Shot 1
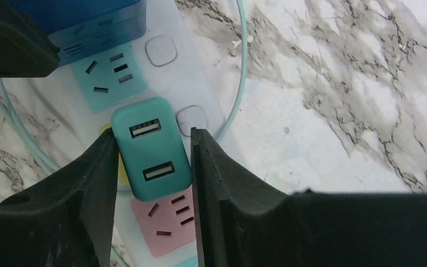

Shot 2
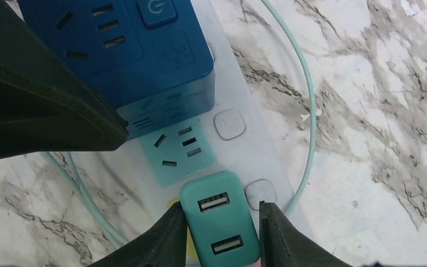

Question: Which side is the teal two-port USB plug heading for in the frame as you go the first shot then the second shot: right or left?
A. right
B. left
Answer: A

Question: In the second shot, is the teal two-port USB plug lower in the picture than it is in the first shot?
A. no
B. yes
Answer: B

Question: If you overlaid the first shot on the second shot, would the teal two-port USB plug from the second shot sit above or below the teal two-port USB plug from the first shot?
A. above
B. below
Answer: B

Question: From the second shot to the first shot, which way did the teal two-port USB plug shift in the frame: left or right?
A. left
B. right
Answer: A

